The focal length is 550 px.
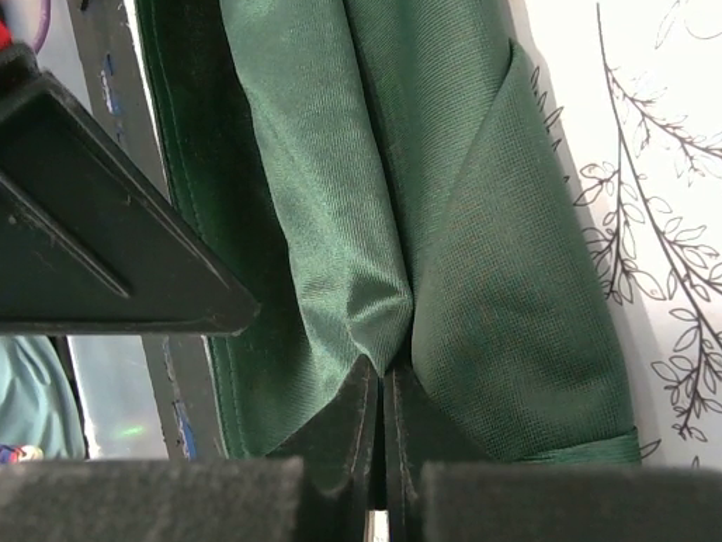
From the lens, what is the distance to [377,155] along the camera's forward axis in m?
0.131

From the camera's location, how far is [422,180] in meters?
0.123

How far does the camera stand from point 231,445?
175 mm

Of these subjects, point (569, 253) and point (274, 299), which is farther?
point (274, 299)

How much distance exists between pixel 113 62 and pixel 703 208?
0.364 meters

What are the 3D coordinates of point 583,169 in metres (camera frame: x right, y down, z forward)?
(0.042, -0.019, 0.103)

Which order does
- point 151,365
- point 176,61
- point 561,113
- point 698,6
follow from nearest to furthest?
point 698,6 → point 561,113 → point 176,61 → point 151,365

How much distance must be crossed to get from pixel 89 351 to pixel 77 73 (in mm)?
308

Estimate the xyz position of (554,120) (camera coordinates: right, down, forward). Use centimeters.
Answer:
(3.8, -2.9, 10.6)

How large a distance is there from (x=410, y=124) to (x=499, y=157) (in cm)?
2.8

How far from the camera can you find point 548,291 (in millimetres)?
100

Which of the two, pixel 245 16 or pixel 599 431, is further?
pixel 245 16

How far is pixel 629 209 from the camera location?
0.315 feet

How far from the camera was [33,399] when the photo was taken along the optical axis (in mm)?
959

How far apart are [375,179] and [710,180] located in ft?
0.227

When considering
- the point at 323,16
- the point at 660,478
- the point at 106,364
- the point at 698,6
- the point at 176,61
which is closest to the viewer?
the point at 660,478

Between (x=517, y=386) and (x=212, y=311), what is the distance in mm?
89

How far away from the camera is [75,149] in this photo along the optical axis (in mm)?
141

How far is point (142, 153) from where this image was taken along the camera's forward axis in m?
0.334

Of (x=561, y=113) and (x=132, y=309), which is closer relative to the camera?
(x=561, y=113)

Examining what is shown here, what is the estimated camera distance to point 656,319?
0.094 metres

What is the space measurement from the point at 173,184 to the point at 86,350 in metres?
0.545

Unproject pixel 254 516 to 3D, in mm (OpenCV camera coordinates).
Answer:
(-6, 14, 32)
